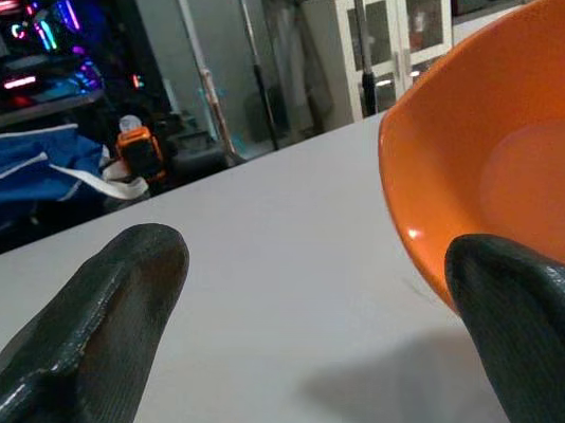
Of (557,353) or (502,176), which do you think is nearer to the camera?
(557,353)

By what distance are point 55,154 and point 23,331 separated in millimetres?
770

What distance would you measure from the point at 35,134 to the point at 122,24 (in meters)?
0.381

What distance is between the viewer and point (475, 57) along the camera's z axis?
0.801 ft

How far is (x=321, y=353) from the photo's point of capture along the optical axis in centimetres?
30.1

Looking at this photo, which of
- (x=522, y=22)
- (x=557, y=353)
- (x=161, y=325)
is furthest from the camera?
(x=522, y=22)

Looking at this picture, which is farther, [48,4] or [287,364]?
[48,4]

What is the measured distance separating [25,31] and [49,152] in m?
0.449

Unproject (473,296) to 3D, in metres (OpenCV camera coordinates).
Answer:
(0.040, 0.018, 0.091)

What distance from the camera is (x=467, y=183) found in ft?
0.838

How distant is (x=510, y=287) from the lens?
0.076 metres

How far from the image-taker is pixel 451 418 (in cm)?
23.9

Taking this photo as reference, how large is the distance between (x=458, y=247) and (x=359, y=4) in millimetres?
868

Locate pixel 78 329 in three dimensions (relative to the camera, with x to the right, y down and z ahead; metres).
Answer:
(-0.029, 0.017, 0.062)

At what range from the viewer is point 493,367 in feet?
0.280

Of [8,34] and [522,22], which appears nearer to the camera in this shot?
[522,22]

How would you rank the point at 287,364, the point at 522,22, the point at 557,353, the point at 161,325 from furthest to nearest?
the point at 287,364, the point at 522,22, the point at 161,325, the point at 557,353

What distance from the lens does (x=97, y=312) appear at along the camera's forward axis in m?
0.065

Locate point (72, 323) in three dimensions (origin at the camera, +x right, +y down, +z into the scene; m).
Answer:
(-0.031, 0.016, 0.063)

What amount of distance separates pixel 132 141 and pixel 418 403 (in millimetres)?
665

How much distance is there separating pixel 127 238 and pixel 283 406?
0.720 ft

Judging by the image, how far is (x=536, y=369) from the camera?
0.230 feet

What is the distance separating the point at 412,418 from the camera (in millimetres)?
244
